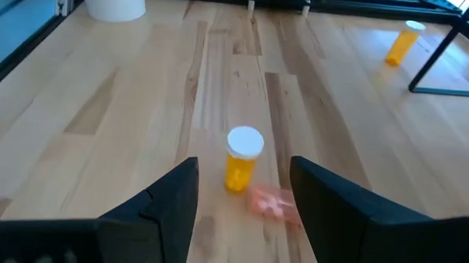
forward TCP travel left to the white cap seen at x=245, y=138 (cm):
7.1
